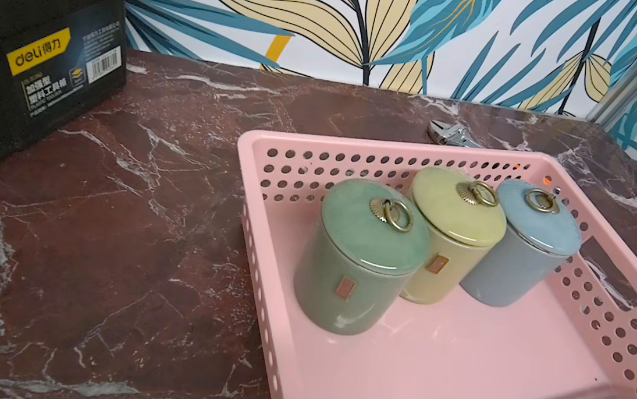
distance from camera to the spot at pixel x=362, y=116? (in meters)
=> Roughly 0.520 m.
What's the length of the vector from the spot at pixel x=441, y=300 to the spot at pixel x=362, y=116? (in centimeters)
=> Roughly 25.7 cm.
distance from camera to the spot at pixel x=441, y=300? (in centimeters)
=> Roughly 35.3 cm.
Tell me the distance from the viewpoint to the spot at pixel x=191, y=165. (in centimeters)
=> Roughly 37.3 cm.
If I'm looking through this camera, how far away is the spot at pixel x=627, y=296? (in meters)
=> Roughly 0.445 m.
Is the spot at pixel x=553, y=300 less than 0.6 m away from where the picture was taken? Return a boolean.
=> True
